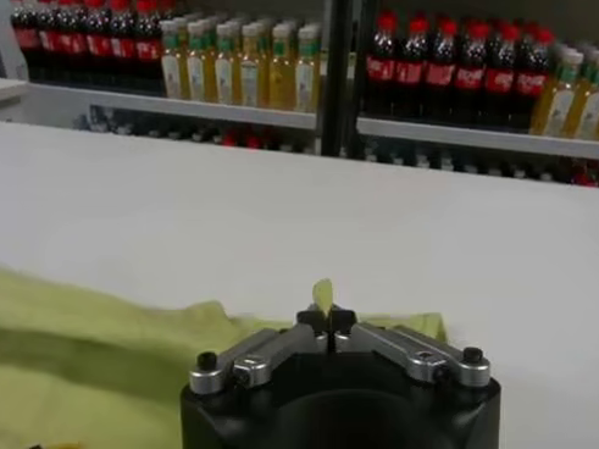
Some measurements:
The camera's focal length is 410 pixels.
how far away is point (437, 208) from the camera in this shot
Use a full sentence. The scene depth at point (437, 208) is 462 mm.
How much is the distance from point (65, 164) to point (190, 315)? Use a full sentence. The 3D distance between point (65, 164) and point (190, 315) comes to 351 mm.
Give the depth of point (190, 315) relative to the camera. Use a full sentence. In this image, the depth of point (190, 315) is roughly 291 mm.
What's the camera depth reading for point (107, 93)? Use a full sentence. From the viewpoint of this photo, point (107, 93) is 1127 mm away.
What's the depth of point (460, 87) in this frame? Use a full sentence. The z-distance from the camera to point (460, 87) is 962 mm.
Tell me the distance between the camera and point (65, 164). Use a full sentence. Point (65, 164) has a depth from the camera of 525 mm.
